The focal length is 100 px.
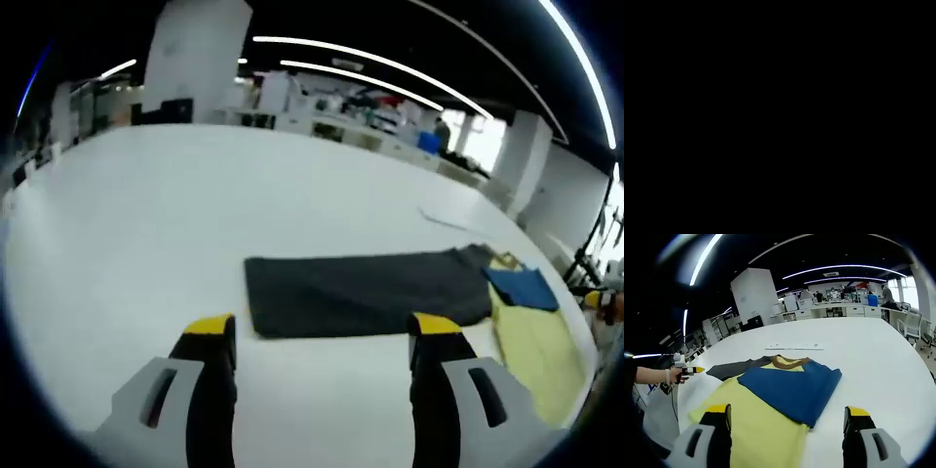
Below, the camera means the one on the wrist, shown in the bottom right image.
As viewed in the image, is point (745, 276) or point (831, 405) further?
point (745, 276)

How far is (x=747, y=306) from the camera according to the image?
2.551 meters

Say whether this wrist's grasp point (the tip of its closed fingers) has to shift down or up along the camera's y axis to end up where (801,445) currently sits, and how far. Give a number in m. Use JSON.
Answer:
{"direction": "down", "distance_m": 0.076}

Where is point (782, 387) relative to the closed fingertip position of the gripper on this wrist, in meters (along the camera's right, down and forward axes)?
(-0.021, 0.015, 0.111)

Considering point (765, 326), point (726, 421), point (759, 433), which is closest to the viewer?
point (726, 421)

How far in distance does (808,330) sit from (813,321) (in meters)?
0.246

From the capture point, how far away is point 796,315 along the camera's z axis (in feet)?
7.063

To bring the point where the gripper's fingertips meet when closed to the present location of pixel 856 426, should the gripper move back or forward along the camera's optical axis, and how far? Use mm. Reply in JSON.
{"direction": "back", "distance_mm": 73}

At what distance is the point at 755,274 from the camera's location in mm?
2133

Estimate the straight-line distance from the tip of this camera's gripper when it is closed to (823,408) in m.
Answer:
0.077

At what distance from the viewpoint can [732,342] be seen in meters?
1.005

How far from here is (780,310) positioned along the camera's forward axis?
2344 mm

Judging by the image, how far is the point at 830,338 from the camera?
0.428m

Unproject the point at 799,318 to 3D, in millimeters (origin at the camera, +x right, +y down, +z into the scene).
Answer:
(300, -888, 2155)

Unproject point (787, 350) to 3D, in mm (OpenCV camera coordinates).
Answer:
(4, -35, 434)

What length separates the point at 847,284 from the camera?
12.707 feet

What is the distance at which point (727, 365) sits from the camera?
1.562 feet

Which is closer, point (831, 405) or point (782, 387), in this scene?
point (831, 405)

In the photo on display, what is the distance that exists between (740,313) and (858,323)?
3.183m

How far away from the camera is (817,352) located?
1.151 feet

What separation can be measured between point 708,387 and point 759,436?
33.3 centimetres

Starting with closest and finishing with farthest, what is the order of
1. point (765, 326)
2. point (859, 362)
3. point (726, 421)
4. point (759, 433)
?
point (726, 421), point (759, 433), point (859, 362), point (765, 326)

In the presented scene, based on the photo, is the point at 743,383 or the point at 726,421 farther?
the point at 743,383

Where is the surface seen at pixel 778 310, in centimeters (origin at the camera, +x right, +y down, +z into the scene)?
(-18.3, -118.3, 232.2)

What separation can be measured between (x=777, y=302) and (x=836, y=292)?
3449mm

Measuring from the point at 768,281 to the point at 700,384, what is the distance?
3.366 meters

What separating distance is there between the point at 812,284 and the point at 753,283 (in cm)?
412.5
